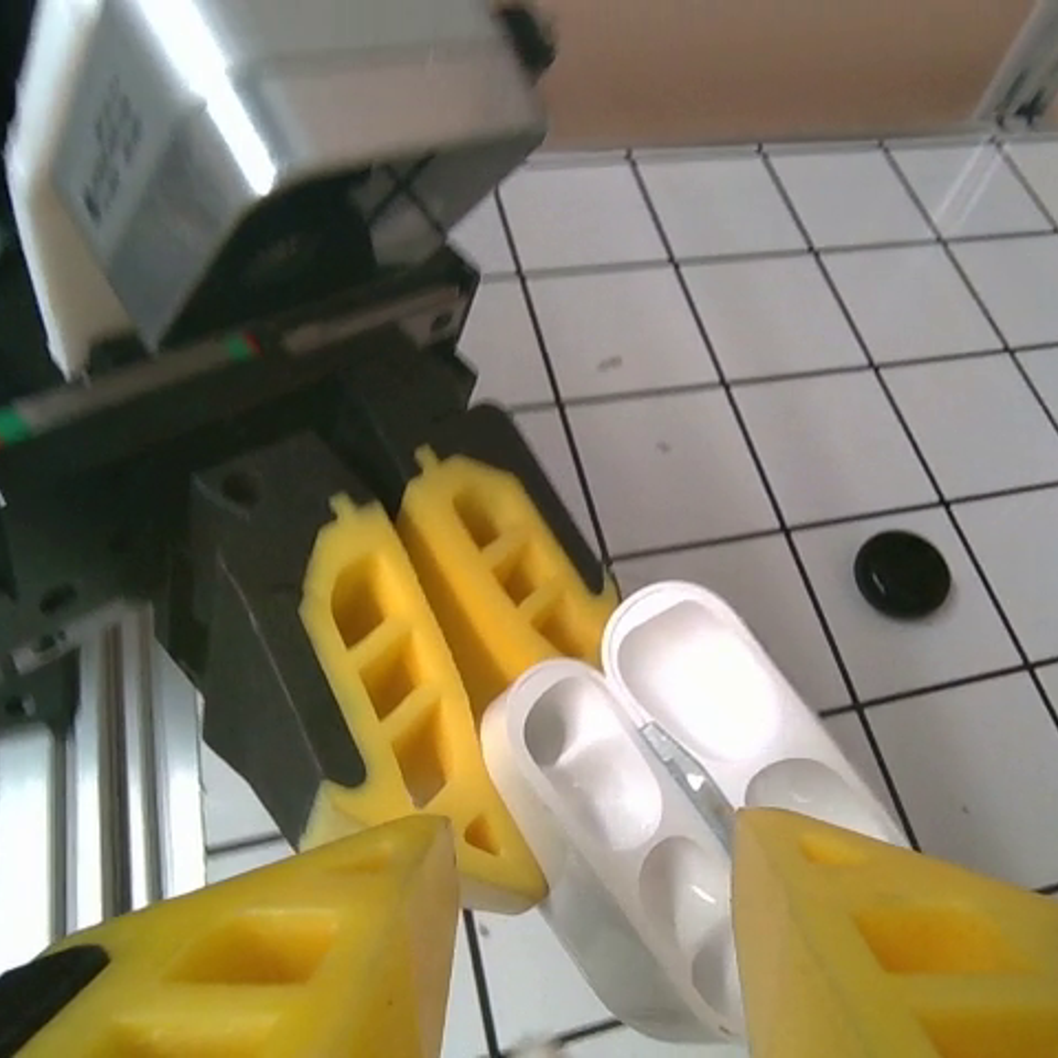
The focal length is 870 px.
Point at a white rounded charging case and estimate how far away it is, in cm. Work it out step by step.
Position in the image: (633, 860)
Edges: (547, 917), (816, 721)
Size in pixels = sqrt((816 - 547)^2 + (917 - 721)^2) = 333 px
True size ≈ 5.0 cm
Depth = focal length * true size / size in pixels = 870 * 5.0 / 333 = 13.1 cm
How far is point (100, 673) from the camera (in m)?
0.38
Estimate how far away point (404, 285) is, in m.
0.15
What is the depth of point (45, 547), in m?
0.12
